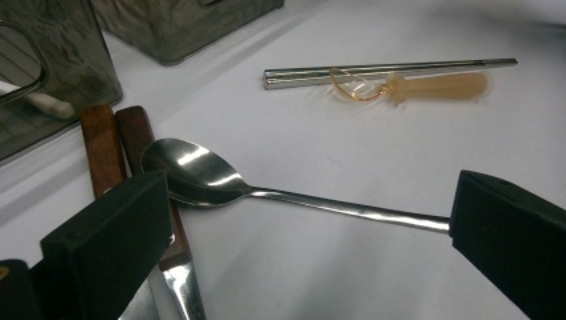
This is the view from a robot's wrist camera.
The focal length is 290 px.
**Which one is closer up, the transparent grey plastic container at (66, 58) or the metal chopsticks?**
the transparent grey plastic container

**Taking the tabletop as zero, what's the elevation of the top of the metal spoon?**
0.019 metres

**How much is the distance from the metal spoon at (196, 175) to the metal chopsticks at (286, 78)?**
0.106 metres

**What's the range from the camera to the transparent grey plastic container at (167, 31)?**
0.191 metres

